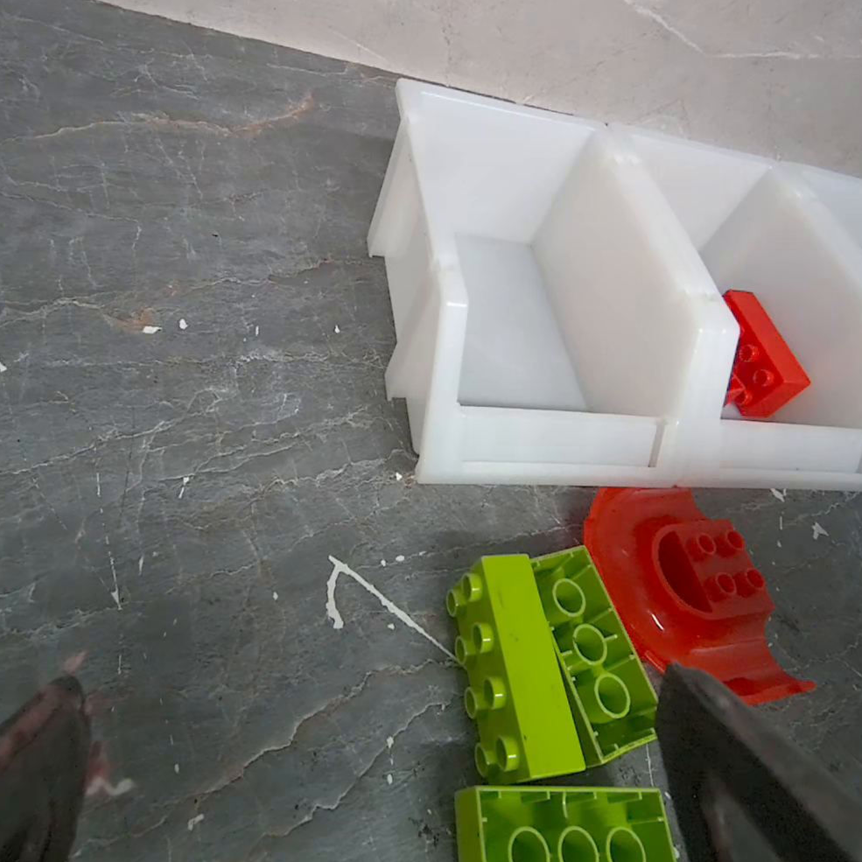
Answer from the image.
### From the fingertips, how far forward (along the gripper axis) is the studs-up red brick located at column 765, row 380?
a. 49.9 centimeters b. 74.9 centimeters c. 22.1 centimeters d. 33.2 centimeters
c.

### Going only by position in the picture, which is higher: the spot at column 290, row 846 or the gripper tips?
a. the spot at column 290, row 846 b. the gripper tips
b.

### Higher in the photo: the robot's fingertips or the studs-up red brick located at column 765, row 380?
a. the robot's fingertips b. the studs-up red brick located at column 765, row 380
b.

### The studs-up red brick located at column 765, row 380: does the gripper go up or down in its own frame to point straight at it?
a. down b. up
a.

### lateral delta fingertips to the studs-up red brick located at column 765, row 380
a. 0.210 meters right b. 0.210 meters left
a.

